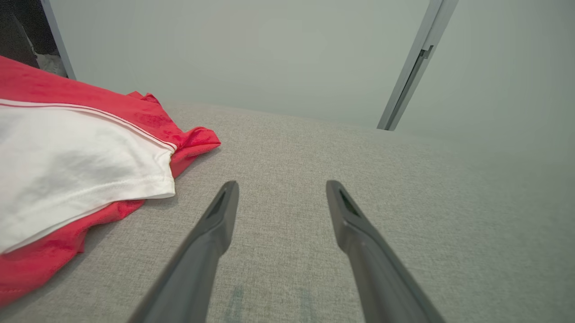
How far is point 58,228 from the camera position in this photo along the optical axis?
140 mm

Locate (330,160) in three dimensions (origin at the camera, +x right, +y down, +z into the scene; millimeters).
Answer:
(57, -14, 294)

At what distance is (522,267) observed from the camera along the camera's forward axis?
0.20 metres

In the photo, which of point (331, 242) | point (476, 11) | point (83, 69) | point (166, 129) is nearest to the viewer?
point (331, 242)

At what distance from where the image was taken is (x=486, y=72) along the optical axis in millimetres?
603

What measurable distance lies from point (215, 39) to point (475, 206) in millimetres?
661

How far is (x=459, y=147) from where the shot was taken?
0.41 metres

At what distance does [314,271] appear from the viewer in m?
0.17

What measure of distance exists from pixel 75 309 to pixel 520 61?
99.6 cm

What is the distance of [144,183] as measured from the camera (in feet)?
0.61

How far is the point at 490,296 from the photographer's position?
6.91 inches

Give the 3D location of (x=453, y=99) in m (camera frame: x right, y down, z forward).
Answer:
(0.512, -0.221, 0.659)

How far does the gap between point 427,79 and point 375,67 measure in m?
0.17

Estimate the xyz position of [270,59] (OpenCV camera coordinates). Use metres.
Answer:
(-0.048, -0.312, 0.605)

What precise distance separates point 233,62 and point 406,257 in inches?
24.63

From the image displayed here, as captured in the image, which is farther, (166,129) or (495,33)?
(495,33)

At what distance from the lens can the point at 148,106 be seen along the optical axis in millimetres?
255

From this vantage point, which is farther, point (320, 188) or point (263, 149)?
point (263, 149)

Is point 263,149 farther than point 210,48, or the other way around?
point 210,48

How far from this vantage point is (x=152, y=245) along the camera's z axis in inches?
6.79

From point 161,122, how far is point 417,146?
0.40 m

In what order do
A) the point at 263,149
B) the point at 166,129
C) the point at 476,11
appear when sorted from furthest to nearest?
the point at 476,11, the point at 263,149, the point at 166,129

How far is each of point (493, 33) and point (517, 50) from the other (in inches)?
3.76
